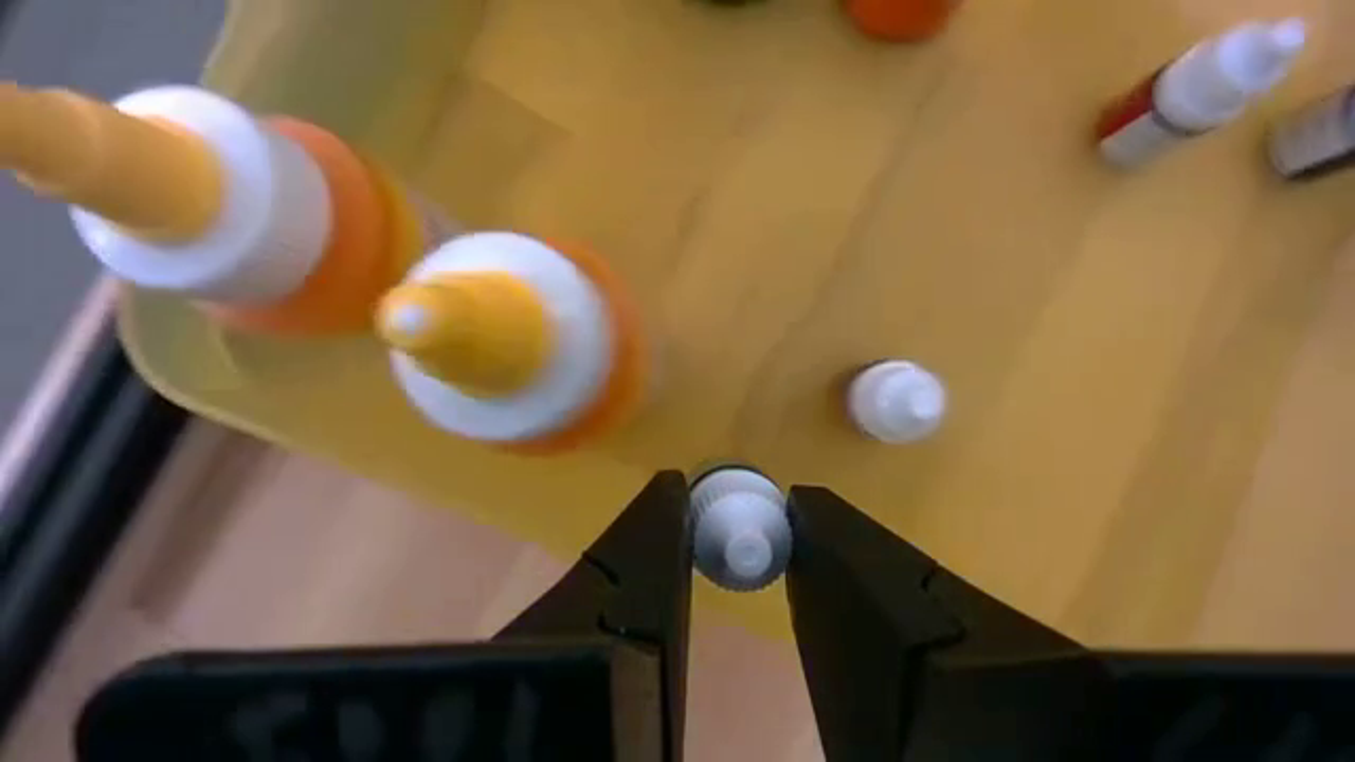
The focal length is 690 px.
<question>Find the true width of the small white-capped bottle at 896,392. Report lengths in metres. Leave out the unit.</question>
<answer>0.02</answer>
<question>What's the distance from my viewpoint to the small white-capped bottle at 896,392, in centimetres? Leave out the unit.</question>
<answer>14</answer>
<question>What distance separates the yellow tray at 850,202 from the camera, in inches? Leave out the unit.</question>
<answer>7</answer>
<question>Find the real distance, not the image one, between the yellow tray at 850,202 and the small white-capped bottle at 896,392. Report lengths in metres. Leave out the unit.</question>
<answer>0.07</answer>
